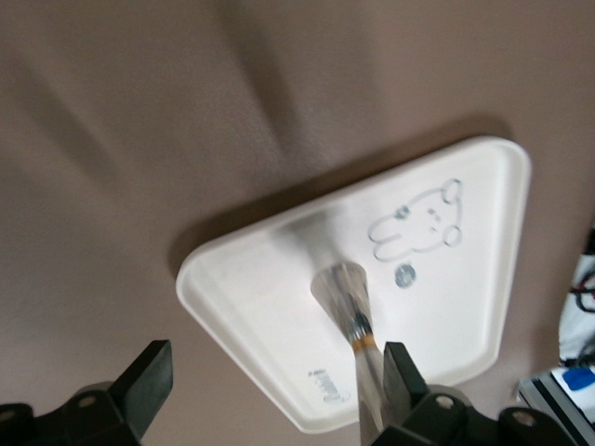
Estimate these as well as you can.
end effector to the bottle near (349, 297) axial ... 70mm
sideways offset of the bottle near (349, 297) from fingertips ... right by 42mm
